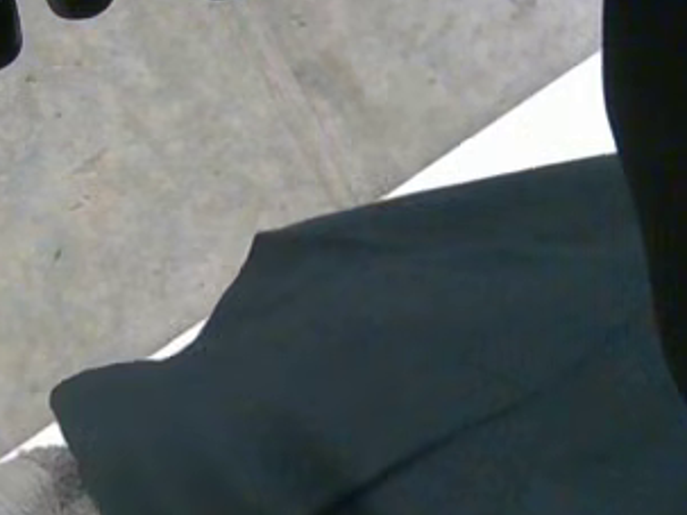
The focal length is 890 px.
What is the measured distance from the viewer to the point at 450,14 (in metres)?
0.73

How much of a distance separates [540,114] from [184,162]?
27.2 centimetres

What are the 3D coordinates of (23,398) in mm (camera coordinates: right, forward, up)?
(-231, 617, -101)

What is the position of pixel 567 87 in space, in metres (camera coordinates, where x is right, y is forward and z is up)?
(0.175, 0.740, 0.133)

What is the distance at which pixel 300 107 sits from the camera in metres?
0.68

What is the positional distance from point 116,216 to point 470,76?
30.7 cm

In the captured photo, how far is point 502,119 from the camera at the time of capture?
2.444 feet

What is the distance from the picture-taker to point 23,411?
61.8cm

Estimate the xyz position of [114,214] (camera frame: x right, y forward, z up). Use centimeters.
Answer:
(-16.5, 63.1, 3.1)

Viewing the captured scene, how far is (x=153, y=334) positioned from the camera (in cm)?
65.3

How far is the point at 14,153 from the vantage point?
0.60m

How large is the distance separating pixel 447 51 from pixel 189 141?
223mm

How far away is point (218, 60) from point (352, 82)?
0.354 ft

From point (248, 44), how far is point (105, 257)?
18.7 cm

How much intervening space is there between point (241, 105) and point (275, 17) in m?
0.07

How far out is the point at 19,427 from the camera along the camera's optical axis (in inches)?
24.31

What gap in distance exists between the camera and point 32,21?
592mm

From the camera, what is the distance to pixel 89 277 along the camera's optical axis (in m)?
0.63
